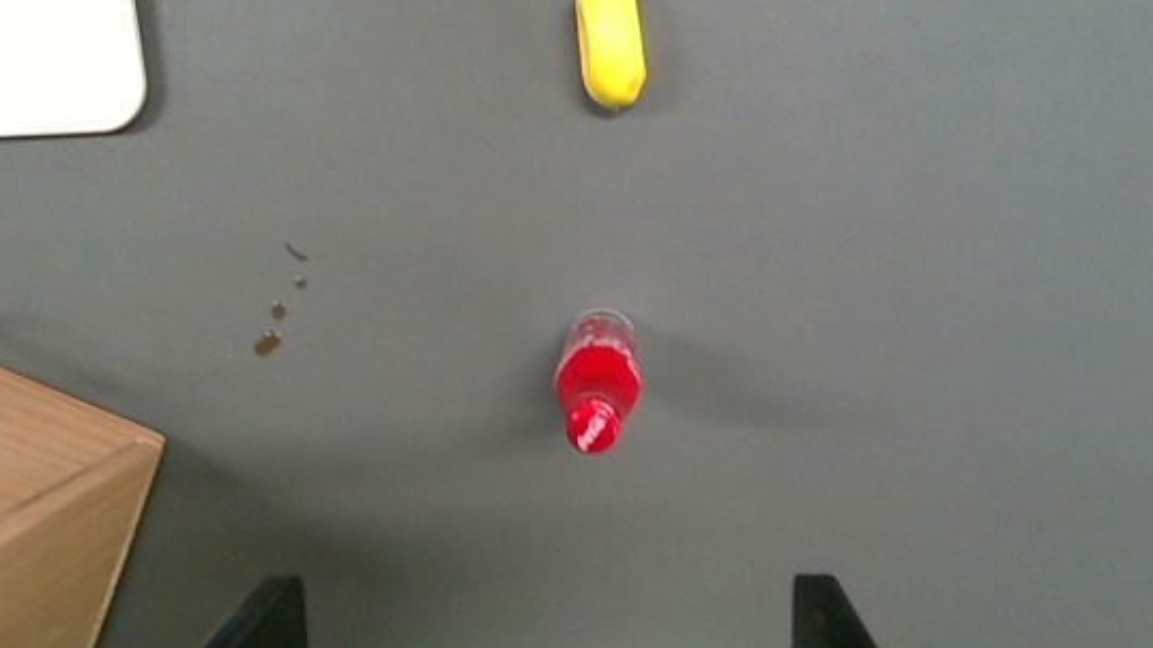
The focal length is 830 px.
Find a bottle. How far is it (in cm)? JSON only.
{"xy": [597, 372], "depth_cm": 47.2}
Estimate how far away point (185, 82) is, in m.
0.579
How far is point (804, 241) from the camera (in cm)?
59.2
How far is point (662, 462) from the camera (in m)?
0.627
